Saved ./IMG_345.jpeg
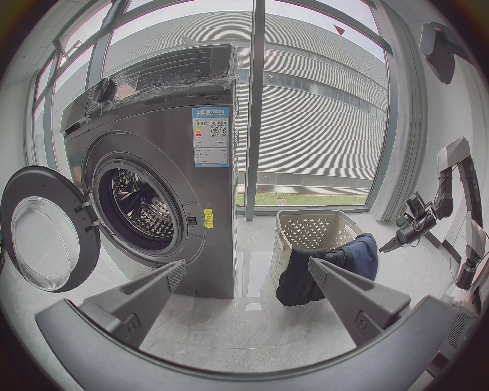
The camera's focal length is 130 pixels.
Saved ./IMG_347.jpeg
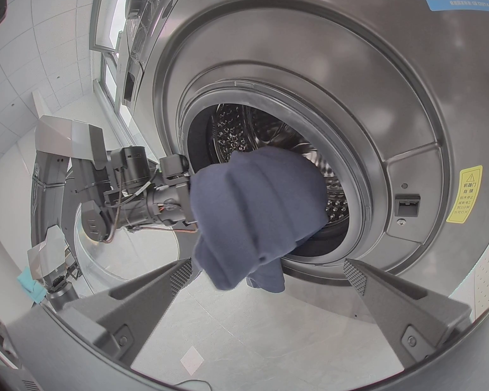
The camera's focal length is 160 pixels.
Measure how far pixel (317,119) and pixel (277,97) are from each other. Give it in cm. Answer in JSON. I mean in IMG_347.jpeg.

{"result_cm": 3.6}

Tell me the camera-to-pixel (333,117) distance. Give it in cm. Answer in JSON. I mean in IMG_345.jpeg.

{"result_cm": 83.8}

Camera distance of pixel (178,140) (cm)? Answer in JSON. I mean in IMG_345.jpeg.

{"result_cm": 22.0}

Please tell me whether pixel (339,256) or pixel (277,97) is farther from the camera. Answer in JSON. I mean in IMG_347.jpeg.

{"result": "pixel (339,256)"}

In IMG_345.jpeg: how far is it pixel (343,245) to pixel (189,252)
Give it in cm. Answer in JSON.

{"result_cm": 53.0}

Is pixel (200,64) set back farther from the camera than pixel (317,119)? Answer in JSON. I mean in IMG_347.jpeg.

{"result": true}

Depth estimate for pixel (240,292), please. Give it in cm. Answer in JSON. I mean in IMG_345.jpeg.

{"result_cm": 54.6}

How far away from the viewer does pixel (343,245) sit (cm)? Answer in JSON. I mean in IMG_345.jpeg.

{"result_cm": 40.2}

